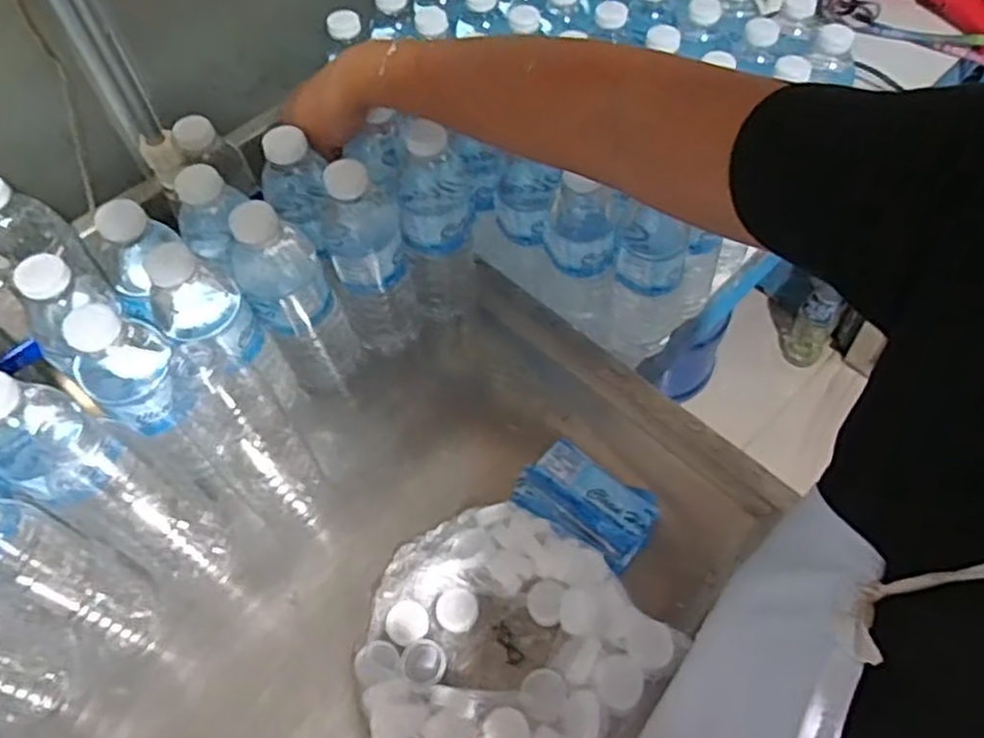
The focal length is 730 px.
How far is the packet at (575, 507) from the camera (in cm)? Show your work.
Edge pixels: (526, 466), (645, 545)
Real span ≈ 11.5 cm
Apparent span = √((645 − 526)² + (545 − 466)²) = 143 px
Distance = focal length × real span / apparent span = 730 × 11.5 / 143 = 58.7 cm
